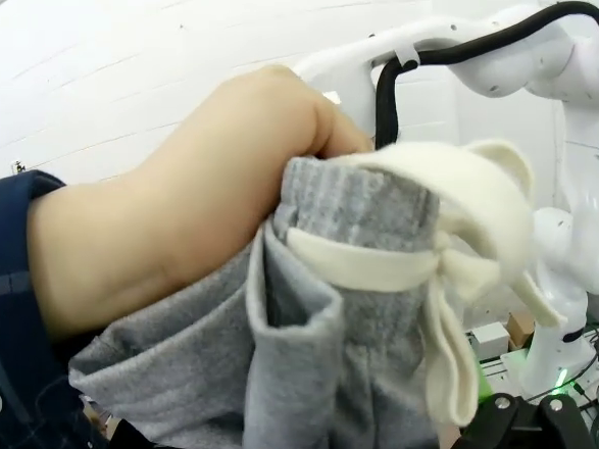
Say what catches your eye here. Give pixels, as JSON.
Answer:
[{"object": "waistband", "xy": [358, 200]}, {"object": "white drawstring", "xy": [389, 272]}]

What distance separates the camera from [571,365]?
56.0 cm

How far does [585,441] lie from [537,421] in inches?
0.76

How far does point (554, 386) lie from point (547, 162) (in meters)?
1.302

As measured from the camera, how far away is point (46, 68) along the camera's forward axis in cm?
146.6

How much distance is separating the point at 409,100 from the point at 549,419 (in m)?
1.559

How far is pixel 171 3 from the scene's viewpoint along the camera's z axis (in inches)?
54.99

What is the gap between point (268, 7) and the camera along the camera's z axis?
4.597 feet

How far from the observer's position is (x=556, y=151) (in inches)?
57.93

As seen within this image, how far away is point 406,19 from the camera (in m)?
1.383

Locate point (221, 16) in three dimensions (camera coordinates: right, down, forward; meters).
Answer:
(-0.342, -0.909, 1.419)

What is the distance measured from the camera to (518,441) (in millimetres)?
80

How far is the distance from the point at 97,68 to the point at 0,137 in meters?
0.786

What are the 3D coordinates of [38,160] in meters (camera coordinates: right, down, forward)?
(-1.414, -0.350, 1.628)

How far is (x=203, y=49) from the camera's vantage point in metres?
1.470
